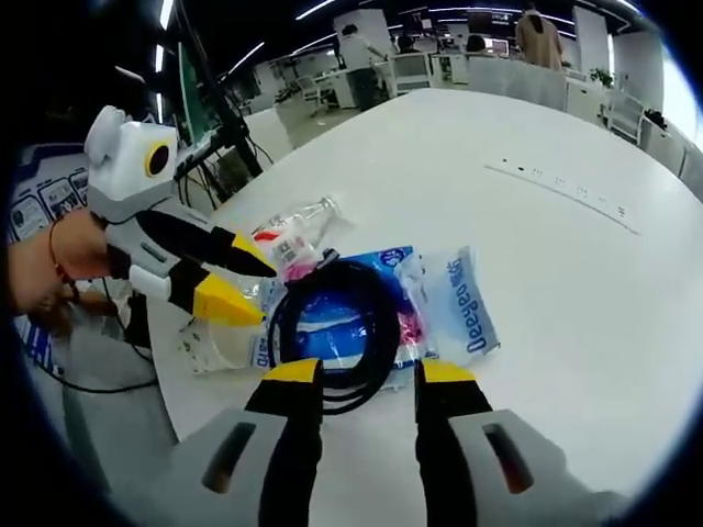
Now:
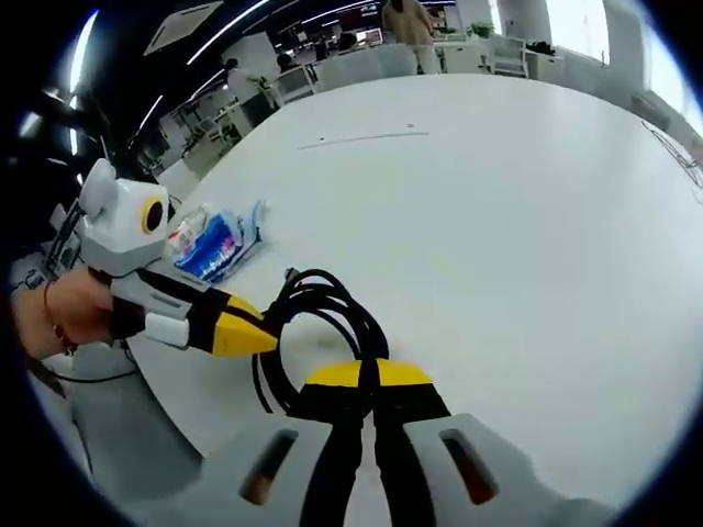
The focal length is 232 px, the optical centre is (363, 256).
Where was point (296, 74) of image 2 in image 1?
[415, 59]
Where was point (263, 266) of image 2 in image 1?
hidden
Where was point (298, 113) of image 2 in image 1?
[449, 106]
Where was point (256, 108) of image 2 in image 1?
[361, 81]
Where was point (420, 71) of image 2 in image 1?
[541, 101]
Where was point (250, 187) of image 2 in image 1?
[415, 196]
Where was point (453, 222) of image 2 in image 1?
out of view
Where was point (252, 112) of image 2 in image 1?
[356, 84]
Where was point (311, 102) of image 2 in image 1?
[461, 99]
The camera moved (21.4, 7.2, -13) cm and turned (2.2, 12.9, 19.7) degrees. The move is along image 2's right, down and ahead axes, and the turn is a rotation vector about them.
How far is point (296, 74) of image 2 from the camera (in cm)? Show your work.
Same point in image 1: (415, 59)
Lens distortion: too large to triangulate
Depth ≈ 206.6 cm
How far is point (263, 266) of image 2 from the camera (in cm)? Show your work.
Same point in image 1: hidden, so can't triangulate
Depth ≈ 27.8 cm
